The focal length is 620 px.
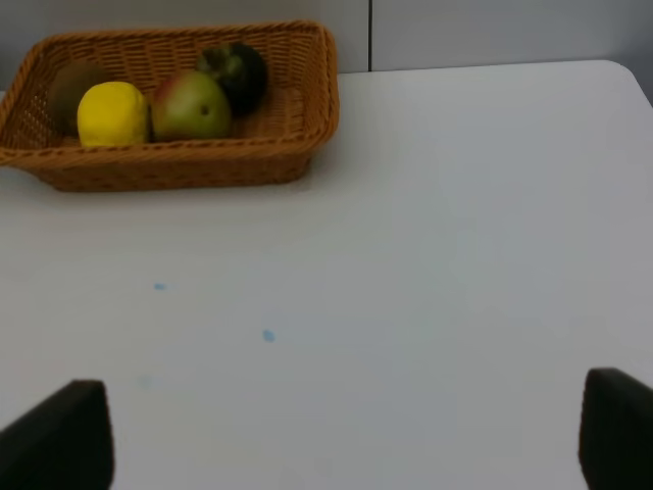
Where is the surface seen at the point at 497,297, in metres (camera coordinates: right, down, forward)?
(0.126, 0.038, 0.469)

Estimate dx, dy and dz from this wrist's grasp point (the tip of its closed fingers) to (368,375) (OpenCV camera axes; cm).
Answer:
(2.4, 5.8, 30.8)

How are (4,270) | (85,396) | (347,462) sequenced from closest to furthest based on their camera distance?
(85,396) < (347,462) < (4,270)

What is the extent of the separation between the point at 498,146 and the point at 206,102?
10.63 inches

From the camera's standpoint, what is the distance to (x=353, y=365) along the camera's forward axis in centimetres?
43.4

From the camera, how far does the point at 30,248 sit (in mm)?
512

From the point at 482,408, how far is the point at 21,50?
0.574 m

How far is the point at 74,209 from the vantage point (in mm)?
541

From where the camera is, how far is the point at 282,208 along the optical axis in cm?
53.7

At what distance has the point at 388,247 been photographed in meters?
0.505

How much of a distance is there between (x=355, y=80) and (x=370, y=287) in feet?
0.908

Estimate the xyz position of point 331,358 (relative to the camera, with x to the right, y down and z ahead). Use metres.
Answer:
(0.001, 0.079, 0.438)

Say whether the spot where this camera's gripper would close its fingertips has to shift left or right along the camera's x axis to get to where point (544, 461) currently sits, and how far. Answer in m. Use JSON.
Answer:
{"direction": "right", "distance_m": 0.130}

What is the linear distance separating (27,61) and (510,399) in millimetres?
519

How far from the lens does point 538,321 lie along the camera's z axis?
0.454m

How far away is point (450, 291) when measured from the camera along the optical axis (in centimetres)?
47.4

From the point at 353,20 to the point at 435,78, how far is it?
105 mm

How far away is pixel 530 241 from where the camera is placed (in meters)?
0.506

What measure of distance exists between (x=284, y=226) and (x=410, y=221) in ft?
0.351

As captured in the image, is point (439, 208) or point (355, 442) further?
point (439, 208)

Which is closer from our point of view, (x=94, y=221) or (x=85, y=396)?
(x=85, y=396)

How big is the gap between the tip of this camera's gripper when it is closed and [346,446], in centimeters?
29.2

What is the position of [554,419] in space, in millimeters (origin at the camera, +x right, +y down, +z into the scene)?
(145, 111, 405)

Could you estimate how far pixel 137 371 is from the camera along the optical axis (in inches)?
17.10

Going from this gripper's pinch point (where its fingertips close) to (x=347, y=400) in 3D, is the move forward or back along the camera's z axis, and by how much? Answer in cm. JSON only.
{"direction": "forward", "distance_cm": 29.7}

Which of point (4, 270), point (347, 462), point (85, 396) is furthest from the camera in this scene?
point (4, 270)
